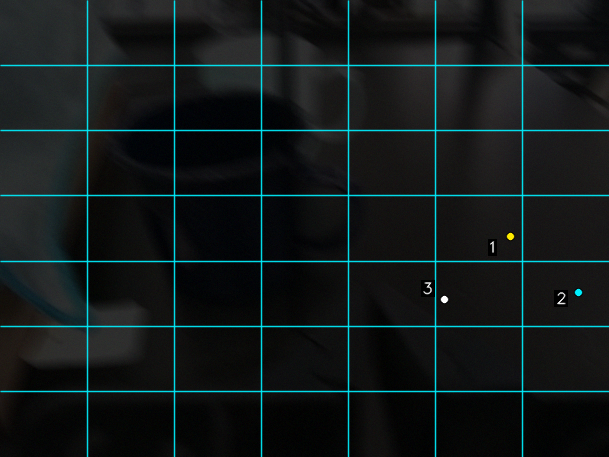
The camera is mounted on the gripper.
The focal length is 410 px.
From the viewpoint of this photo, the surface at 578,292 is 0.240 m away.
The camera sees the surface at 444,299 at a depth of 0.238 m.
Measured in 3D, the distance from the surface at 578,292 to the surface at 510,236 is 0.057 m.
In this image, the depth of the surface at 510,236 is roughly 0.280 m.
